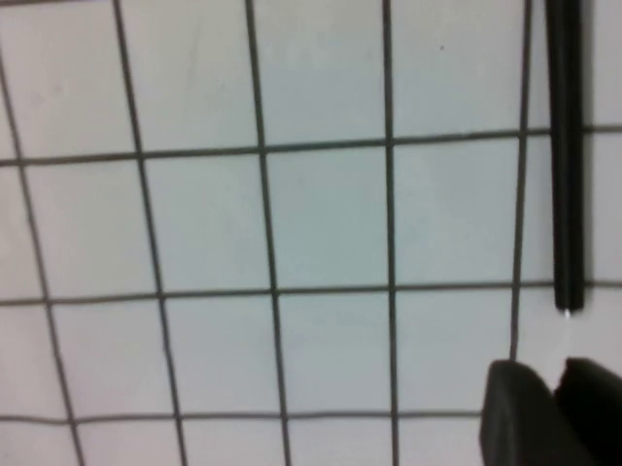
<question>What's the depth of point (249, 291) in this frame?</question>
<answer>Approx. 38.7 cm.</answer>
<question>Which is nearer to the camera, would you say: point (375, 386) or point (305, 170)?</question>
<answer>Point (305, 170).</answer>
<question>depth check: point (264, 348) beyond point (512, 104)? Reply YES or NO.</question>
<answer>YES.</answer>
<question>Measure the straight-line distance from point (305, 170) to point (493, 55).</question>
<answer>Approx. 12.0 cm.</answer>
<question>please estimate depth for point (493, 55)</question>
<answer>Approx. 31.7 cm.</answer>
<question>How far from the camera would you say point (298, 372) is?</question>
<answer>Approx. 40.5 cm.</answer>
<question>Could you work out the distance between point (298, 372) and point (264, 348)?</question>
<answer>Approx. 2.9 cm.</answer>
